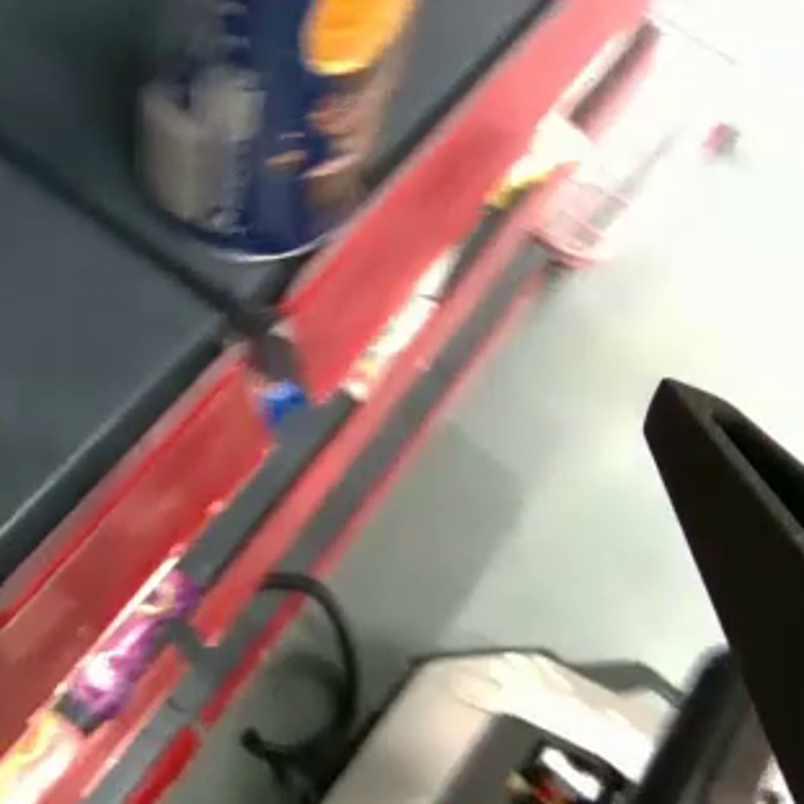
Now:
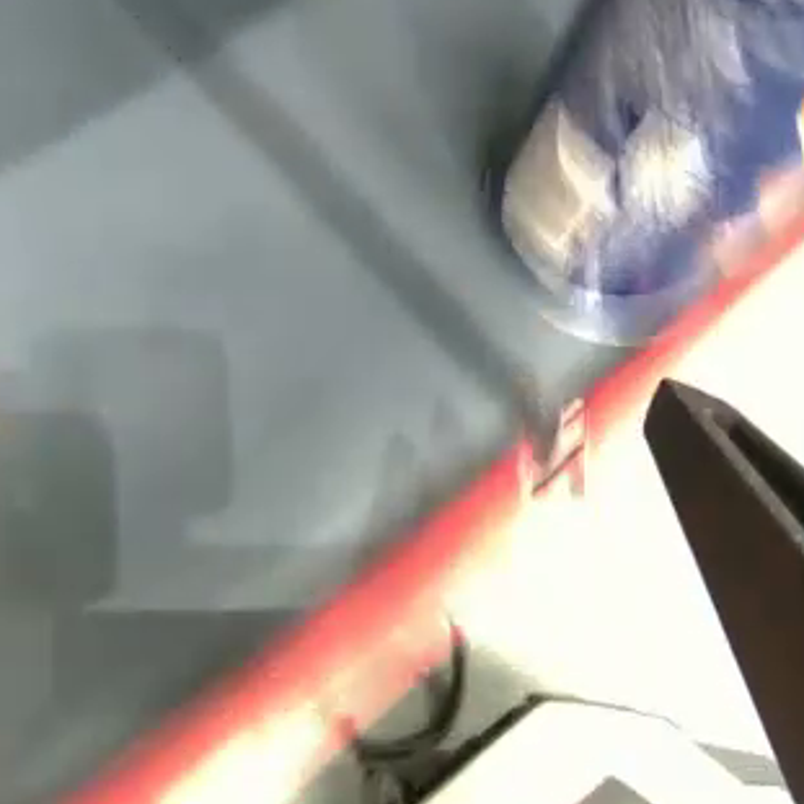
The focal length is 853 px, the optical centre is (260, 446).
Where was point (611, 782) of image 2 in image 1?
[504, 720]
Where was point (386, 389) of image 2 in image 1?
[96, 323]
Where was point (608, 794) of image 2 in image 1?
[504, 734]
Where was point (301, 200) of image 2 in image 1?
out of view
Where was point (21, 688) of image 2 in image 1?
out of view
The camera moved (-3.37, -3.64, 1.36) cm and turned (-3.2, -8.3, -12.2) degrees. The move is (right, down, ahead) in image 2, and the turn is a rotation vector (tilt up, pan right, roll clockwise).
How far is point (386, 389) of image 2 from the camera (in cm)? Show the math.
In image 1: (96, 323)
Lens distortion: small
Corrected for the turn = (96, 323) rotated by (3.2, 8.3, 12.2) degrees = (254, 258)
Disparity in x = 254 - 386 = -132 px
Pixels from centre = 254 - 260 = -6 px
Depth = (focal length · move right - pixels from centre · move ahead) / disparity = (853 · (-3.37) - (-6) · 1.36) / (-132) = (-2874.61 - (-8.16)) / (-132) = -2866.45 / (-132) = 21.7 cm
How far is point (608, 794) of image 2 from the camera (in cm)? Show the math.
In image 1: (504, 734)
Lens distortion: small
Corrected for the turn = (504, 734) rotated by (3.2, 8.3, 12.2) degrees = (572, 754)
Disparity in y = 754 - 794 = -40 px
Pixels from centre = 754 - 446 = 308 px
Depth = (focal length · move down - pixels from centre · move ahead) / disparity = (853 · (-3.64) - 308 · 1.36) / (-40) = (-3104.92 - 418.88) / (-40) = -3523.8 / (-40) = 88.1 cm
